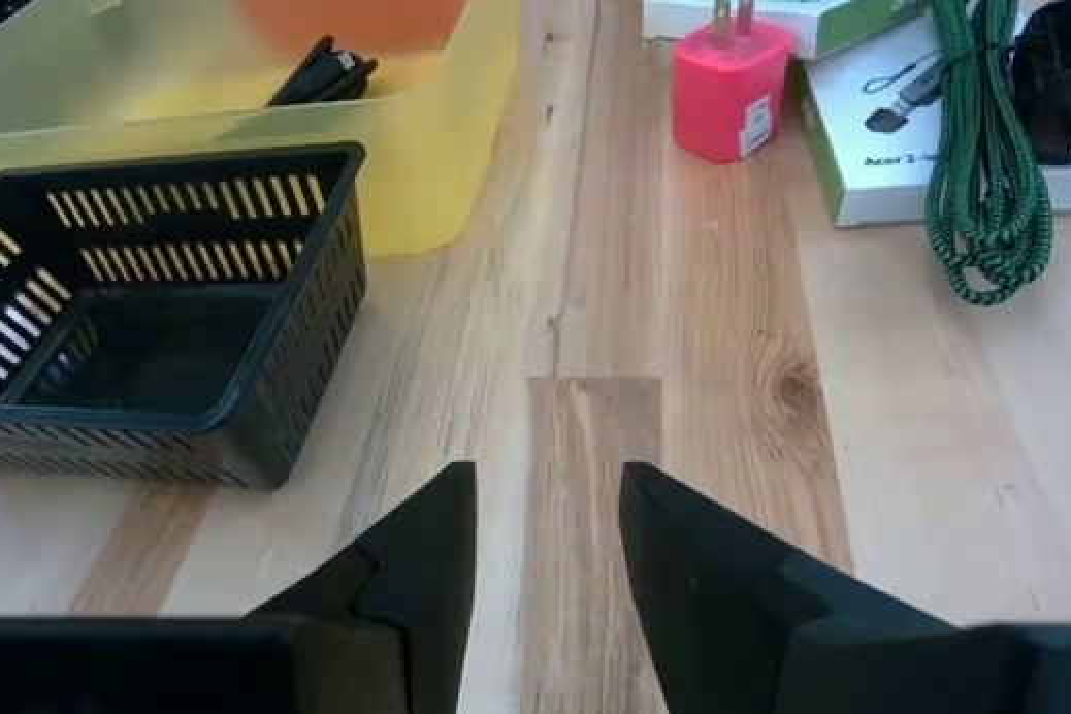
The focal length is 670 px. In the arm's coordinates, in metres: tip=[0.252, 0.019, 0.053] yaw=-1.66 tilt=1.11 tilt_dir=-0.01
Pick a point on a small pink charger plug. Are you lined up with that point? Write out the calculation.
Small pink charger plug: at (727, 73)
Where the gripper would land, going straight down: (582, 644)
Error right in the picture ≈ 0.071 m
Error up in the picture ≈ 0.172 m
Picture right, in the arm's axes = (cos(yaw), sin(yaw)) = (cos(-1.66), sin(-1.66)) = (-0.089, -0.996)
Picture up, in the arm's axes = (-sin(yaw), cos(yaw)) = (0.996, -0.089)
Move = error right × picture right + error up × picture up = 0.071 × (-0.089, -0.996) + 0.172 × (0.996, -0.089) = (0.165, -0.086) m
Target = tip + move = (0.252, 0.019) + (0.165, -0.086) = (0.417, -0.067) m
Length of the move = √(0.165² + (-0.086)²) = 0.186 m
Lined up (within 0.02 m)? 0.186 ≥ 0.02, so no
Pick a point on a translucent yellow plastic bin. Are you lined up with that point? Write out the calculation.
Translucent yellow plastic bin: at (104, 79)
Where the gripper would land, going straight down: (582, 644)
Error right in the picture ≈ -0.240 m
Error up in the picture ≈ 0.325 m
Picture right, in the arm's axes = (cos(yaw), sin(yaw)) = (cos(-1.66), sin(-1.66)) = (-0.089, -0.996)
Picture up, in the arm's axes = (-sin(yaw), cos(yaw)) = (0.996, -0.089)
Move = error right × picture right + error up × picture up = -0.240 × (-0.089, -0.996) + 0.325 × (0.996, -0.089) = (0.345, 0.210) m
Target = tip + move = (0.252, 0.019) + (0.345, 0.210) = (0.597, 0.229) m
Length of the move = √(0.345² + 0.210²) = 0.404 m
Lined up (within 0.02 m)? 0.404 ≥ 0.02, so no
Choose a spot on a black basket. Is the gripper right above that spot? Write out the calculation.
Black basket: at (100, 333)
Where the gripper would land, going straight down: (582, 644)
Error right in the picture ≈ -0.173 m
Error up in the picture ≈ 0.129 m
Picture right, in the arm's axes = (cos(yaw), sin(yaw)) = (cos(-1.66), sin(-1.66)) = (-0.089, -0.996)
Picture up, in the arm's axes = (-sin(yaw), cos(yaw)) = (0.996, -0.089)
Move = error right × picture right + error up × picture up = -0.173 × (-0.089, -0.996) + 0.129 × (0.996, -0.089) = (0.144, 0.161) m
Target = tip + move = (0.252, 0.019) + (0.144, 0.161) = (0.396, 0.180) m
Length of the move = √(0.144² + 0.161²) = 0.216 m
Lined up (within 0.02 m)? 0.216 ≥ 0.02, so no
